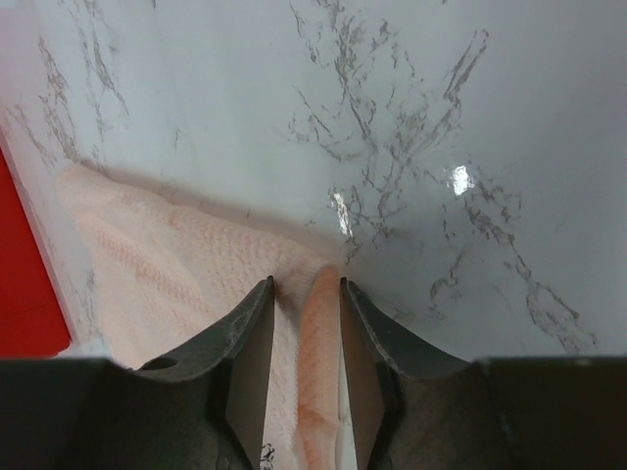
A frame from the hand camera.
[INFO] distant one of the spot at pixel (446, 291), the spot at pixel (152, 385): The spot at pixel (446, 291)
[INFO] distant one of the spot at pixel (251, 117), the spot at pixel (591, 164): The spot at pixel (251, 117)
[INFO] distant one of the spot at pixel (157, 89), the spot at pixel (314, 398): The spot at pixel (157, 89)
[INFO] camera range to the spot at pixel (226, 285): 19 centimetres
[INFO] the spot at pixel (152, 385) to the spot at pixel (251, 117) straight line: 14 centimetres
